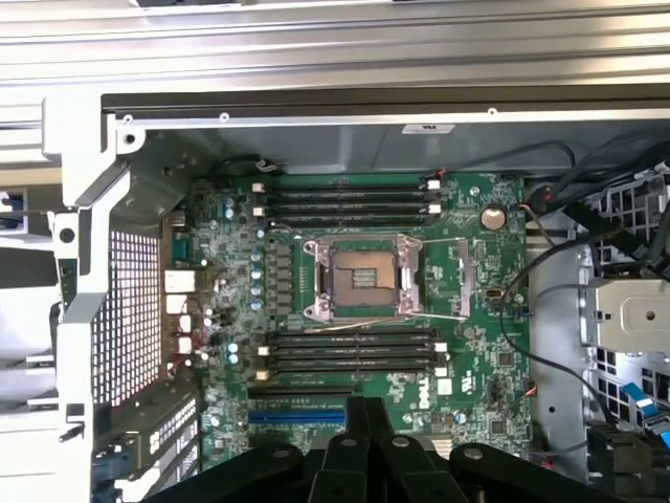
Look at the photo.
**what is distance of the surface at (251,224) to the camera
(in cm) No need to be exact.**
36

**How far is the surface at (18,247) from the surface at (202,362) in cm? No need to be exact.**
20

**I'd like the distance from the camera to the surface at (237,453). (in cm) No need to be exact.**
35

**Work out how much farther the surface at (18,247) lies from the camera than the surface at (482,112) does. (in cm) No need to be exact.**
16

